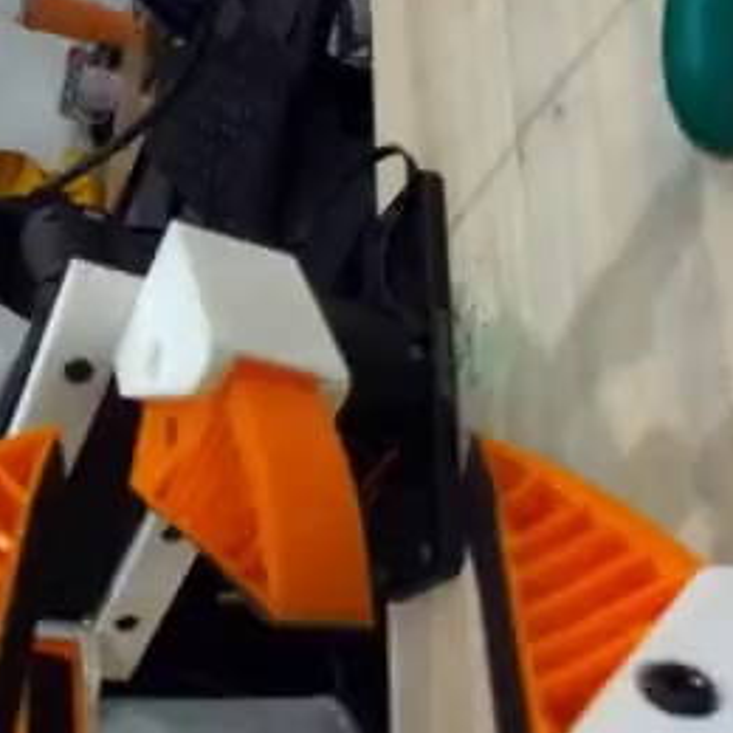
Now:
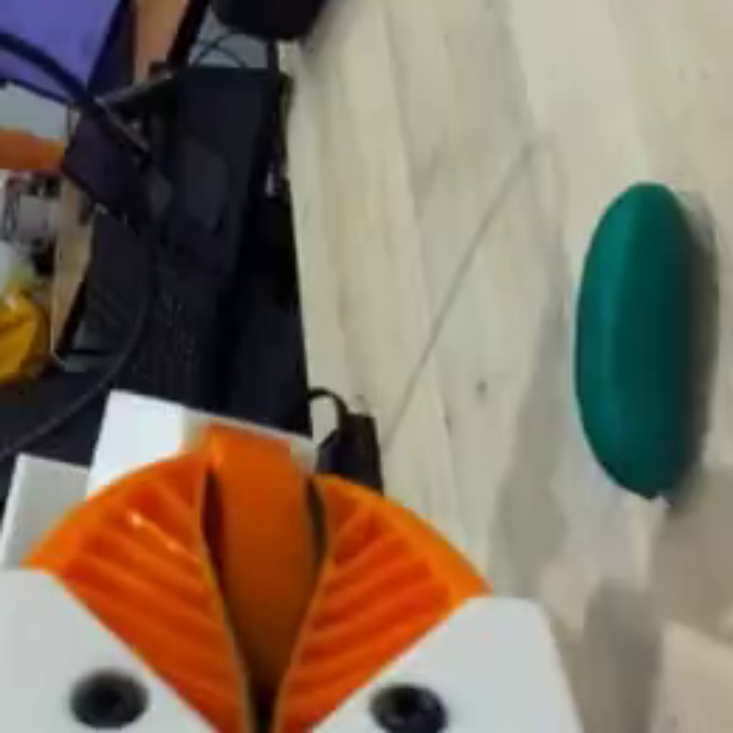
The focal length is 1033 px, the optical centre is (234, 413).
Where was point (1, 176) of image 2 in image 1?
[65, 44]
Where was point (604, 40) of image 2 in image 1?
out of view
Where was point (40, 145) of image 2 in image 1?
[105, 14]
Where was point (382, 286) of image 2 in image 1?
[460, 46]
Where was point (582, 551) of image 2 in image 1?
[651, 241]
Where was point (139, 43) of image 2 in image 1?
out of view
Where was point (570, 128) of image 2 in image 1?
out of view
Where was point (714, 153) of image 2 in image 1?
out of view
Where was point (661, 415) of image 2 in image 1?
out of view
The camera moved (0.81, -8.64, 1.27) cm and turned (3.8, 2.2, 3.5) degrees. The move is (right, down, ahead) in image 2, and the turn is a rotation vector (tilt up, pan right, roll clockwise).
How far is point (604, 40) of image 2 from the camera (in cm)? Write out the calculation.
In image 1: out of view, so can't triangulate
Depth by eye: about 34.8 cm
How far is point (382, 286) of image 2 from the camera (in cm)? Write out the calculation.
In image 1: (460, 46)
Lens distortion: small
Without the rotation = (460, 46) rotated by (-3.8, -2.2, -3.5) degrees = (394, 112)
Disparity in y = 112 - 286 = -174 px
Pixels from centre = 112 - 413 = -301 px
Depth = (focal length * move down - pixels from centre * move ahead) / disparity = (1033 * (-8.64) - (-301) * 1.27) / (-174) = (-8925.12 - (-382.27)) / (-174) = -8542.85 / (-174) = 49.1 cm
